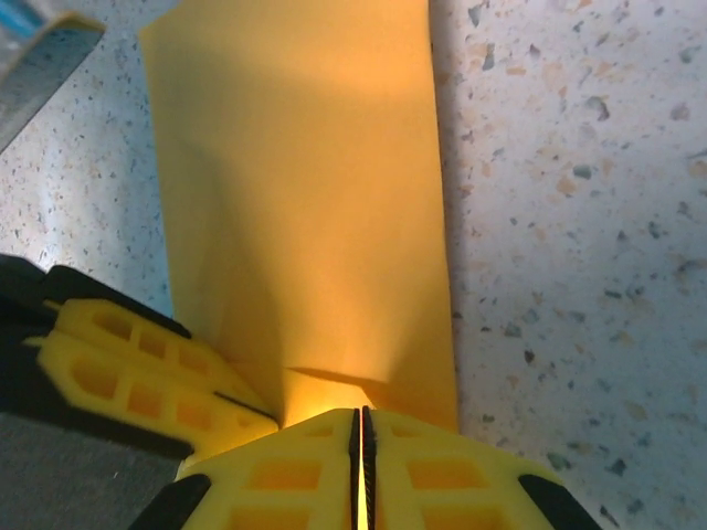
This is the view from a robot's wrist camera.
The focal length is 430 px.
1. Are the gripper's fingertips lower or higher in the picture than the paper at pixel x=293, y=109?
Lower
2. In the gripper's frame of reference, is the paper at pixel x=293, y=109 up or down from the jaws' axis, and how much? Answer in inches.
2.4 in up
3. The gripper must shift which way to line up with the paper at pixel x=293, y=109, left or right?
Left
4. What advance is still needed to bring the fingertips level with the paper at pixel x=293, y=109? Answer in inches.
Approximately 1.7 in
